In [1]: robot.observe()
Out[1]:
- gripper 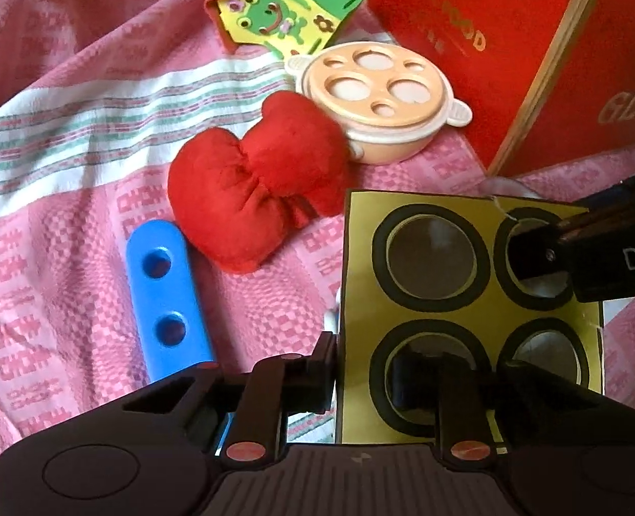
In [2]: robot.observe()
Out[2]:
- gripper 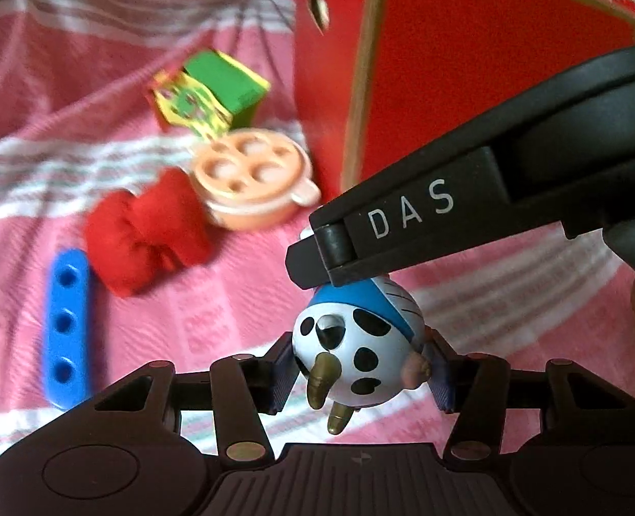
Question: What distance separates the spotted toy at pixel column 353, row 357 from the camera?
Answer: ~12.0cm.

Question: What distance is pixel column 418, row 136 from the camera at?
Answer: ~24.5cm.

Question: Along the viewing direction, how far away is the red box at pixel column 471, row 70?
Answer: ~20.5cm.

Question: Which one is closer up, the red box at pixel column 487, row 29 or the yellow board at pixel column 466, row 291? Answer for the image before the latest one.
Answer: The yellow board.

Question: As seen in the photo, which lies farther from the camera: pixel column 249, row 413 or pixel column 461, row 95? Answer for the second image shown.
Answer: Pixel column 461, row 95.

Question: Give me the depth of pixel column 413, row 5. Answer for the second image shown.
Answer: ~16.5cm.

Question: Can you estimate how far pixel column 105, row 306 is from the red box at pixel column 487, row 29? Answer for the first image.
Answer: ~30.1cm.

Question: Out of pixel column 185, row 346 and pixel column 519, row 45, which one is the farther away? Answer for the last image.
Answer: Pixel column 185, row 346.

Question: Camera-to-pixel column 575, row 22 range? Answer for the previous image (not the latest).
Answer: ~13.0cm.

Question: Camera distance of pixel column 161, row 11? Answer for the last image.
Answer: ~39.8cm.

